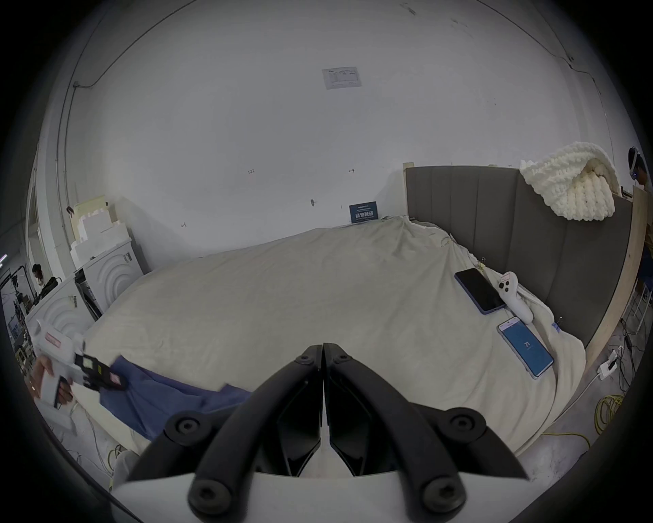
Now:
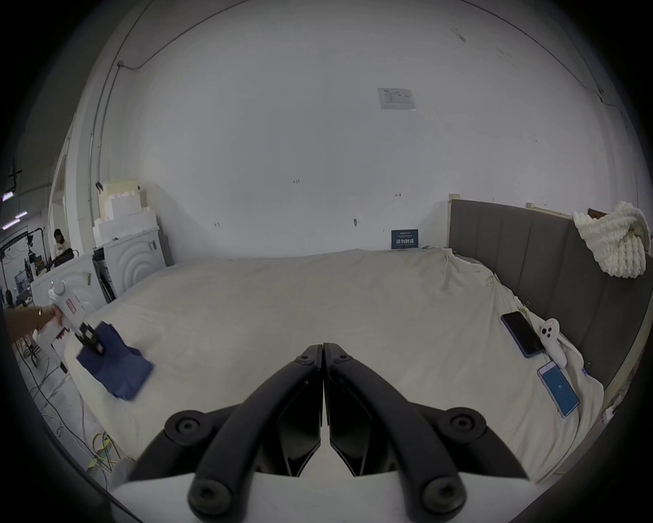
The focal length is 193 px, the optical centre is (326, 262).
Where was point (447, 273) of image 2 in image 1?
[401, 239]
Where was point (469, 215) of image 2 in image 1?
[421, 180]
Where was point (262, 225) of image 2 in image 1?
[225, 219]
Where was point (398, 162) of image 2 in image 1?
[348, 138]
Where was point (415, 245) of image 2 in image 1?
[375, 217]
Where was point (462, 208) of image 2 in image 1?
[415, 174]
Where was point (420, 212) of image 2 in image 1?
[376, 185]
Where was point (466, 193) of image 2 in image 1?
[420, 161]
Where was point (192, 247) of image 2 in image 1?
[164, 251]
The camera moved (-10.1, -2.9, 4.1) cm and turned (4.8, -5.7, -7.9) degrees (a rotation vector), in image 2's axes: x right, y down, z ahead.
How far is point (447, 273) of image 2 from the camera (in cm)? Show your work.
Match in image 1: (401, 239)
Lens distortion: too large to triangulate
Depth ≈ 68.5 cm
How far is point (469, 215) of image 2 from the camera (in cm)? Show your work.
Match in image 1: (421, 180)
Lens distortion: too large to triangulate
Depth ≈ 76.2 cm
